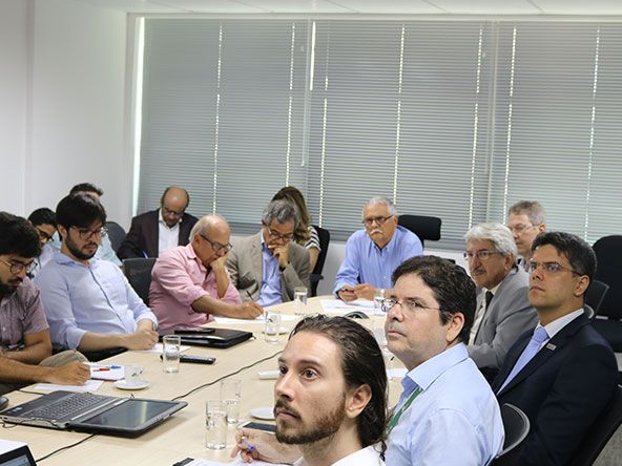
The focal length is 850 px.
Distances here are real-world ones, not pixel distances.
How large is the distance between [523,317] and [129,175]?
5197 millimetres

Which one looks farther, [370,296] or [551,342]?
[370,296]

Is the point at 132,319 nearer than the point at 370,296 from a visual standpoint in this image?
Yes

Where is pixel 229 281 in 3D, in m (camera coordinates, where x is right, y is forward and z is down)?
(-0.52, 5.39, 0.31)

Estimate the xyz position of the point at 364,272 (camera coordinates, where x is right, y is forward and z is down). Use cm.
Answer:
(39, 628, 29)

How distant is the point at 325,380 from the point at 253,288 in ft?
13.5

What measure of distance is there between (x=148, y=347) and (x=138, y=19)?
16.1 ft

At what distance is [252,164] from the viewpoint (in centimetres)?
796

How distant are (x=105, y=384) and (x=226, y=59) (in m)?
5.07

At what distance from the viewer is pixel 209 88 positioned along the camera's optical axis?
8.03 meters

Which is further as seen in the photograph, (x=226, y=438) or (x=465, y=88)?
(x=465, y=88)

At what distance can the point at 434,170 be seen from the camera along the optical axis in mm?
7391

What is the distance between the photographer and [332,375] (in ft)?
5.95

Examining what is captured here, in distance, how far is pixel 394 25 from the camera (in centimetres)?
741

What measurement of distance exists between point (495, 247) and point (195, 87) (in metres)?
4.52

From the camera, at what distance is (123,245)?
7.33 meters

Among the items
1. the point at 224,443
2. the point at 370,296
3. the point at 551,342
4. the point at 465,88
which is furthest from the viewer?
the point at 465,88

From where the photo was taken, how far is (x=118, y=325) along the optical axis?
14.9ft

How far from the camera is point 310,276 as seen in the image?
6.65 m

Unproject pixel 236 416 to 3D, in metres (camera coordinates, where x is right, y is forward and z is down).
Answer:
(-0.26, 2.95, 0.64)

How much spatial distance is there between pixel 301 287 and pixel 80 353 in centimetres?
191

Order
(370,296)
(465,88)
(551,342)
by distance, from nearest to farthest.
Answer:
(551,342)
(370,296)
(465,88)

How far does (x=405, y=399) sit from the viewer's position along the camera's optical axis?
8.28 ft
